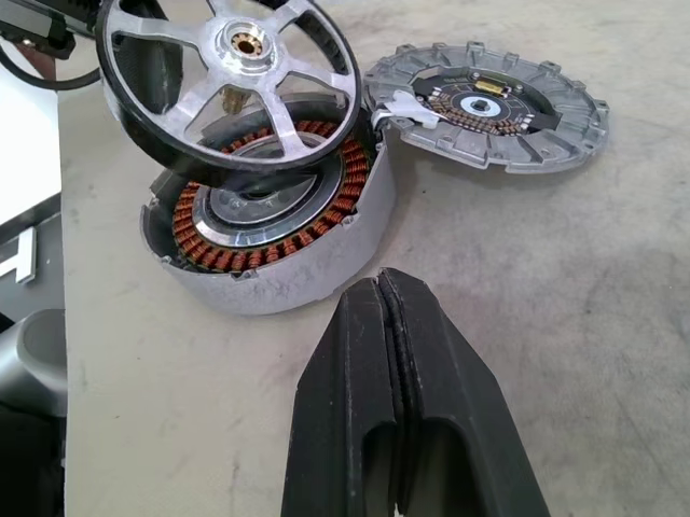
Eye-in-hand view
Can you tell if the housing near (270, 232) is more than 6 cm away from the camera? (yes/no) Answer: Yes
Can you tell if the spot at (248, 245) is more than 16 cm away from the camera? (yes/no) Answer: No
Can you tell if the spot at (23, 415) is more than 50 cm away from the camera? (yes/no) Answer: No
